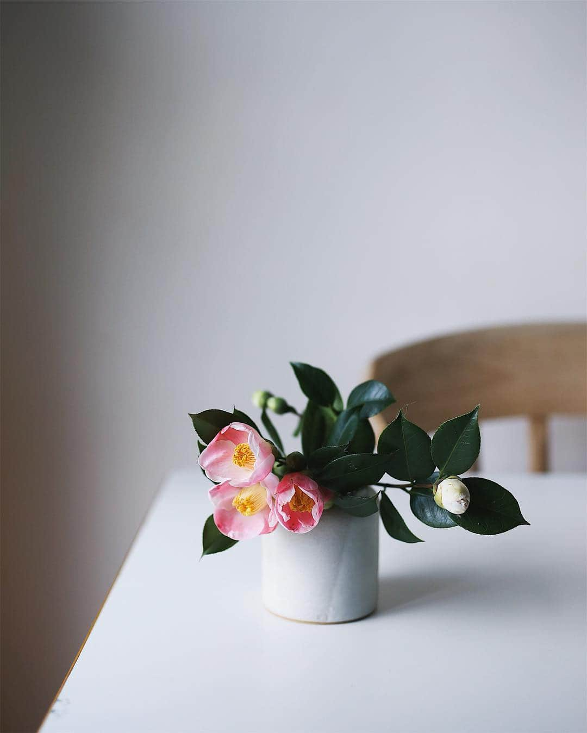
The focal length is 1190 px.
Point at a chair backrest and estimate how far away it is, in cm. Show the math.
Pixel: (492, 377)
Endpoints: (374, 378), (586, 372)
Apparent size = sqrt((586 - 374)^2 + (378 - 372)^2) = 212 px
Real size ≈ 31.5 cm
Depth = focal length * real size / apparent size = 1190 * 31.5 / 212 = 176.8 cm
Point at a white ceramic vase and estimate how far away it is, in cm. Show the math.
Pixel: (324, 569)
Endpoints: (264, 599), (378, 543)
Apparent size = sqrt((378 - 264)^2 + (599 - 543)^2) = 127 px
Real size ≈ 10.7 cm
Depth = focal length * real size / apparent size = 1190 * 10.7 / 127 = 100.3 cm
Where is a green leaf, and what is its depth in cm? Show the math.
Pixel: (489, 508)
Endpoints: (461, 479), (529, 523)
Apparent size = sqrt((529 - 461)^2 + (523 - 479)^2) = 81 px
Real size ≈ 6.4 cm
Depth = focal length * real size / apparent size = 1190 * 6.4 / 81 = 94.0 cm
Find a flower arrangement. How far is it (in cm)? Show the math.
Pixel: (342, 468)
Endpoints: (199, 459), (515, 500)
Apparent size = sqrt((515 - 199)^2 + (500 - 459)^2) = 319 px
Real size ≈ 25.8 cm
Depth = focal length * real size / apparent size = 1190 * 25.8 / 319 = 96.2 cm
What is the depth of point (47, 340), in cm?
188.3
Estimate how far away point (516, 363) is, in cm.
177.3
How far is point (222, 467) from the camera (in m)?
0.953
